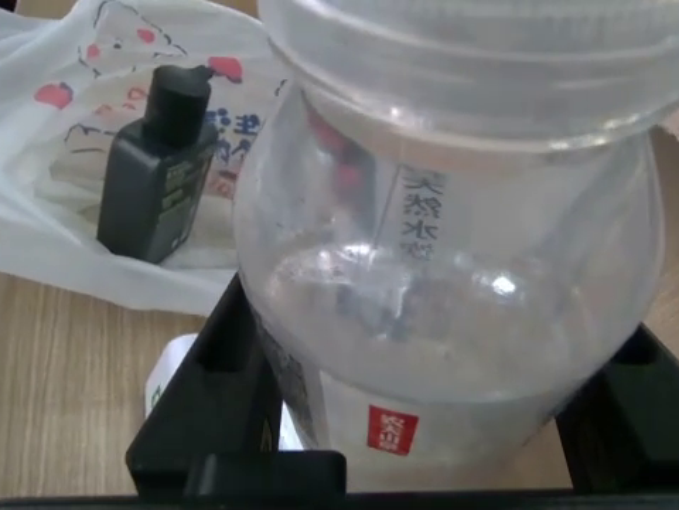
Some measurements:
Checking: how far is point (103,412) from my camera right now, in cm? 26.2 centimetres
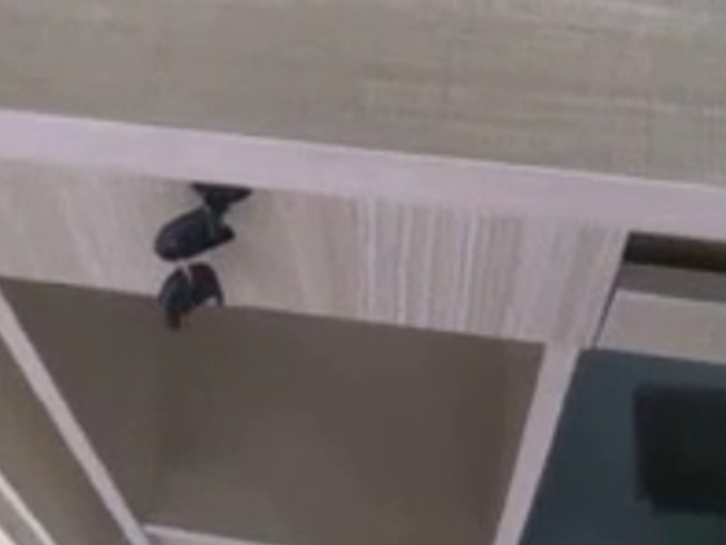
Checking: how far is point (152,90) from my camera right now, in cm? 39.2 centimetres
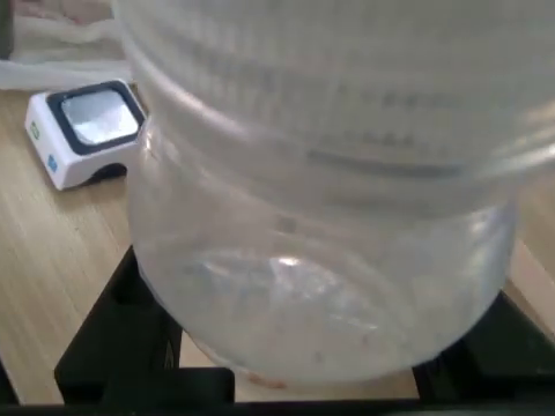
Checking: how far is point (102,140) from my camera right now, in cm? 40.5 centimetres
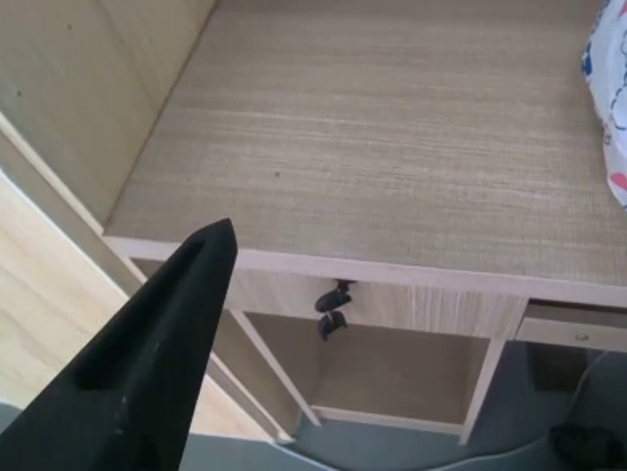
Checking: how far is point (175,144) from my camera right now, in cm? 45.2 centimetres
